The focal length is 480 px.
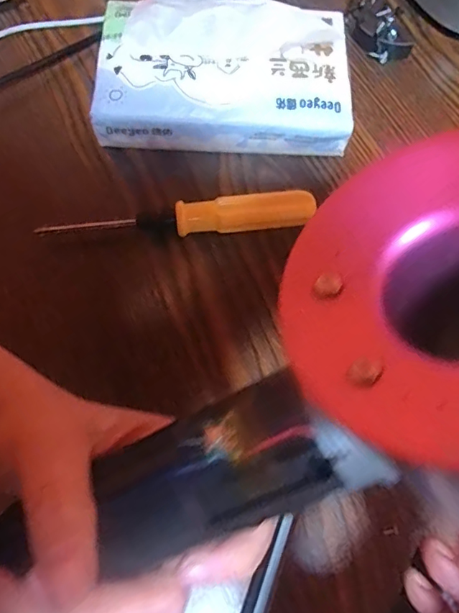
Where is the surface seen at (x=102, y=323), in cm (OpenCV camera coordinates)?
(-7.2, 0.7, 27.5)

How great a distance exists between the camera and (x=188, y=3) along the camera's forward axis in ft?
0.94

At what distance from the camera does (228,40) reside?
27.1cm

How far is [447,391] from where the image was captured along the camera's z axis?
3.67 inches

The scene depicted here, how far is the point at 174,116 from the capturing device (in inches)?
10.40

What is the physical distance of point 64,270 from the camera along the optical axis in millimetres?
284

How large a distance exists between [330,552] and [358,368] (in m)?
0.19

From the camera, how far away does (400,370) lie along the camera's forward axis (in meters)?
0.10

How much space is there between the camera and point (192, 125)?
0.881ft

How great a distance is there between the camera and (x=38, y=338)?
275 millimetres

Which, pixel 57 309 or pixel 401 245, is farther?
pixel 57 309

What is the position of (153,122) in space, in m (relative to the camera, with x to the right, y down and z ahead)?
(-0.044, -0.107, 0.267)

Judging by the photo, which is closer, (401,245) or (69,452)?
(401,245)

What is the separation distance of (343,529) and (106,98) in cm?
25.8

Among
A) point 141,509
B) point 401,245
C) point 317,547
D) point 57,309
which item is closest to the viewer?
point 401,245

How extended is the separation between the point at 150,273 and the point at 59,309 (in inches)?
2.20

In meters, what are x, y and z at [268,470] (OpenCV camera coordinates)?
(0.010, 0.041, 0.131)

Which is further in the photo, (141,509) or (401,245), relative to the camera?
(141,509)

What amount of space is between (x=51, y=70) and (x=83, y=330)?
0.18m

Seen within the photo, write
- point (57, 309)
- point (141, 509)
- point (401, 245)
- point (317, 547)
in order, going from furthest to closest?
point (57, 309), point (317, 547), point (141, 509), point (401, 245)

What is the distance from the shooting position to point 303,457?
0.419 feet

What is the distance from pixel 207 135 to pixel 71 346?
0.472 ft

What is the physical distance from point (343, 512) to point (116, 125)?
23.9 cm
